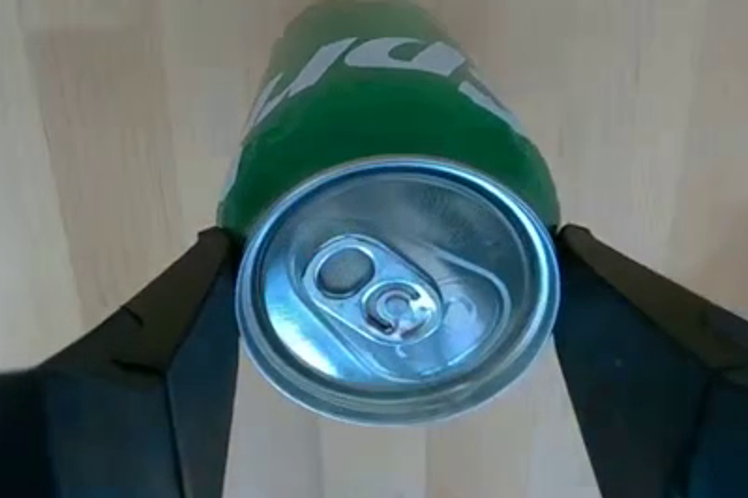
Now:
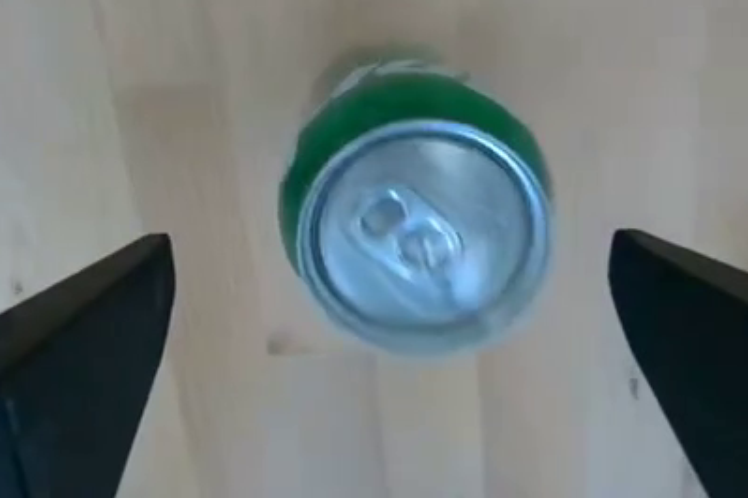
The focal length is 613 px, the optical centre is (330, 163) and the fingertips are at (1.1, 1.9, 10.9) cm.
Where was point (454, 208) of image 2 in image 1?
[436, 264]
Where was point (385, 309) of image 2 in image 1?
[338, 369]
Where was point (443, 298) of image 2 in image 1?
[413, 364]
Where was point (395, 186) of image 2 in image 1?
[362, 235]
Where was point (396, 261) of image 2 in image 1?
[359, 321]
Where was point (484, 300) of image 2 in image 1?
[464, 371]
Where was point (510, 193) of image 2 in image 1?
[512, 244]
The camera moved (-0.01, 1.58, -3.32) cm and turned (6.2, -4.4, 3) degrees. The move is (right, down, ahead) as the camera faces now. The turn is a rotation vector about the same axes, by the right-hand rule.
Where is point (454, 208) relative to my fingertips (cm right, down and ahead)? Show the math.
Same point in image 1: (436, 264)
Lens distortion: small
Without the rotation = (436, 264) rotated by (-6.2, 4.4, -3) degrees = (496, 329)
Disparity in y = 329 - 208 = 121 px
Pixels from centre = 329 - 163 = 166 px
Depth = (focal length * move down - pixels from centre * move ahead) / disparity = (613 * 1.58 - 166 * (-3.32)) / 121 = (968.54 - (-551.12)) / 121 = 1519.66 / 121 = 12.6 cm
Right of the camera = (x - centre x) * depth / focal length = (454 - 330) * 12.6 / 613 = 2.5 cm
Down from the camera = (y - centre y) * depth / focal length = (208 - 163) * 12.6 / 613 = 0.9 cm
From the fingertips = (right, down, depth) - fingertips = (2.5, 0.9, 12.6) - (1.1, 1.9, 10.9) = (1.4, -1.0, 1.7) cm
If I closed now, would that point be between the fingertips? no
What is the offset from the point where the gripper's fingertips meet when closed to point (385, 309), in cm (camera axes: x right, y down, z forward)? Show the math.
Same point in image 1: (338, 369)
Lens distortion: small
Without the rotation = (338, 369) rotated by (-6.2, 4.4, -3) degrees = (400, 445)
Disparity in y = 445 - 309 = 136 px
Pixels from centre = 445 - 163 = 282 px
Depth = (focal length * move down - pixels from centre * move ahead) / disparity = (613 * 1.58 - 282 * (-3.32)) / 136 = (968.54 - (-936.24)) / 136 = 1904.78 / 136 = 14.0 cm
Right of the camera = (x - centre x) * depth / focal length = (385 - 330) * 14.0 / 613 = 1.3 cm
Down from the camera = (y - centre y) * depth / focal length = (309 - 163) * 14.0 / 613 = 3.3 cm
From the fingertips = (right, down, depth) - fingertips = (1.3, 3.3, 14.0) - (1.1, 1.9, 10.9) = (0.2, 1.4, 3.1) cm
If I closed now, would that point be between the fingertips? no
